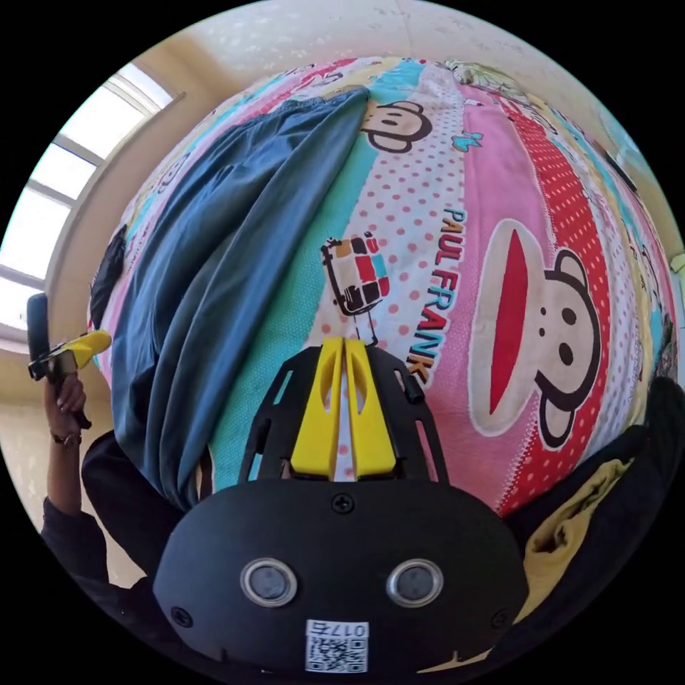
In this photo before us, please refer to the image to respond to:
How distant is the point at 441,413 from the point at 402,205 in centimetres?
18.7

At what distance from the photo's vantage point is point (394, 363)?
3.90 inches

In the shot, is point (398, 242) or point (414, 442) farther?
point (398, 242)

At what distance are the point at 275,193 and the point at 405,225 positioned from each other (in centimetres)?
13.7

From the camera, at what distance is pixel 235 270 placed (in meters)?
0.164

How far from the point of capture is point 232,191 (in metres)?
0.158

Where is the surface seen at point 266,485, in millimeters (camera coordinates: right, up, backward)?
(-21, -39, -47)

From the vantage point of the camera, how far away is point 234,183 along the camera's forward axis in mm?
157

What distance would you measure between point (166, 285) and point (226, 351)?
122mm

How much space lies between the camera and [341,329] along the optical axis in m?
0.159

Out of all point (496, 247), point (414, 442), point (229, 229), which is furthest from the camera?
point (229, 229)

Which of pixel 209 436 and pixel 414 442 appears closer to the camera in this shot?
pixel 414 442

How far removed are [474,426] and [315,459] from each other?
0.126 metres

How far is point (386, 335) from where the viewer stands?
150mm

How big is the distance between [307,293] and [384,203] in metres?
0.119

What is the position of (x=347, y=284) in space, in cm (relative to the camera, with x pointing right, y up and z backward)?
(0.7, 5.4, -16.0)

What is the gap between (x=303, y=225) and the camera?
0.545ft

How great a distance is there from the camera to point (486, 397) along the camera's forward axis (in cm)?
12.3

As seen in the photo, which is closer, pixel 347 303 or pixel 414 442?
pixel 414 442

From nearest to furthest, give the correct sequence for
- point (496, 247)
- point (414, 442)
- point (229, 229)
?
point (414, 442) < point (496, 247) < point (229, 229)

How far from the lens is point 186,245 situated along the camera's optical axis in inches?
6.38

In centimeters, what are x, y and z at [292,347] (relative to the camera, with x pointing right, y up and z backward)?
(-3.9, 0.2, -16.5)

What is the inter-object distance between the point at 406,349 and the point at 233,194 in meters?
0.235
